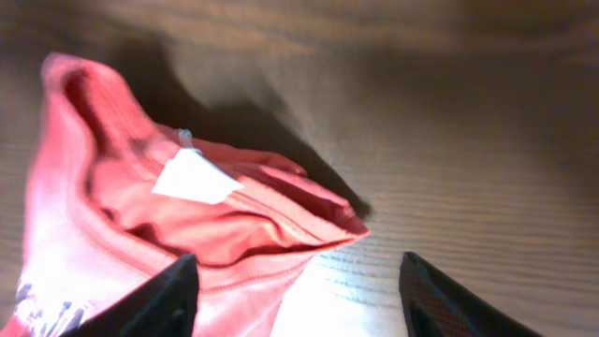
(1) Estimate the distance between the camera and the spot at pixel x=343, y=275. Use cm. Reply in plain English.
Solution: It's 20.6 cm away.
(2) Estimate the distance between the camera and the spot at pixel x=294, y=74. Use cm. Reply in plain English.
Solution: It's 20.2 cm away.
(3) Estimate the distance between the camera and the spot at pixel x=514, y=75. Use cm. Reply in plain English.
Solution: It's 18.4 cm away.
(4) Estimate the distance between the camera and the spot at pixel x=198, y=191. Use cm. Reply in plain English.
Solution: It's 15.8 cm away.
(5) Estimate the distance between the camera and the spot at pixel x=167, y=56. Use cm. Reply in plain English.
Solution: It's 21.3 cm away.
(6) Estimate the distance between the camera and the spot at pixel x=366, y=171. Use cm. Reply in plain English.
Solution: It's 19.9 cm away.
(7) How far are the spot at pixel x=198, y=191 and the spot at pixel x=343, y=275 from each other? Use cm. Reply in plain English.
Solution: Best guess: 11.3 cm.
